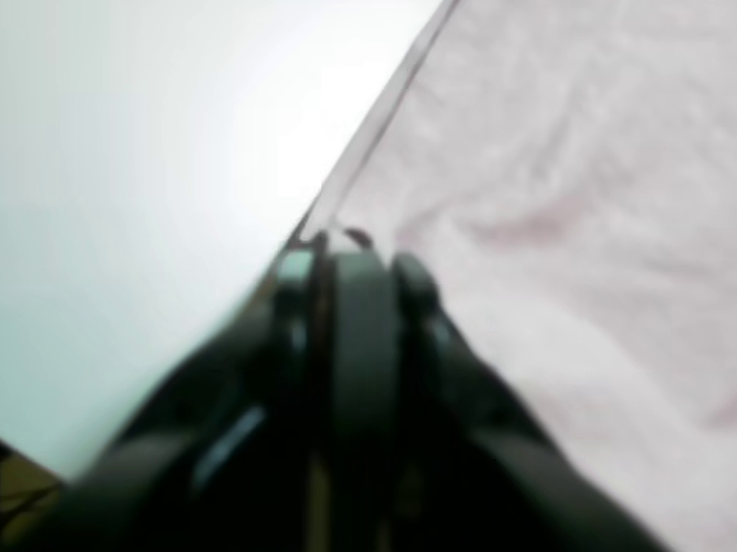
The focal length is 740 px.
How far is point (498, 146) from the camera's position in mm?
258

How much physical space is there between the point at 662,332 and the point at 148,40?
19.5 centimetres

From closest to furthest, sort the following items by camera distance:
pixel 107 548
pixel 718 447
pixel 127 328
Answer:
pixel 107 548
pixel 127 328
pixel 718 447

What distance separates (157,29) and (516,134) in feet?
0.397

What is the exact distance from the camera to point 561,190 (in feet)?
0.864

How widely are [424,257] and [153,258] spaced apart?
0.083m

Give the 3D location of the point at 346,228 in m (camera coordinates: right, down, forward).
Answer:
(-0.007, -0.014, 0.230)

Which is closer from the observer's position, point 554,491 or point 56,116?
point 554,491

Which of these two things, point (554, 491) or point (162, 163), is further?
point (162, 163)

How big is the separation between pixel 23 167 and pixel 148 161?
1.31 inches

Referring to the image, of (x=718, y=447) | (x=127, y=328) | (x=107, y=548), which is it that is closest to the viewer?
(x=107, y=548)

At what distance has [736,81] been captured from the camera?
308mm

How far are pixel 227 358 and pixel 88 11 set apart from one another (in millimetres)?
167

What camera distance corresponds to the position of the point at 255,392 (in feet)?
0.291

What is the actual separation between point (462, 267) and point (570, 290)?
1.61 inches

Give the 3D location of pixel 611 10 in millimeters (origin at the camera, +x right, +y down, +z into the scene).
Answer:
(90, -98, 292)

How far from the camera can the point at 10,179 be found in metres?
0.198

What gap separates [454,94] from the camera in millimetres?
257

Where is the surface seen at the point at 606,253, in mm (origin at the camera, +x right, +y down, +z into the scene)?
(82, -7, 264)

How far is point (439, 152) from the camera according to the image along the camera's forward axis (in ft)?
0.818

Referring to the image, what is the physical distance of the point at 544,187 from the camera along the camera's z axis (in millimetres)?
261

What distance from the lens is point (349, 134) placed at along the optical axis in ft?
0.787

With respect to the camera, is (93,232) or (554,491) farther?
(93,232)
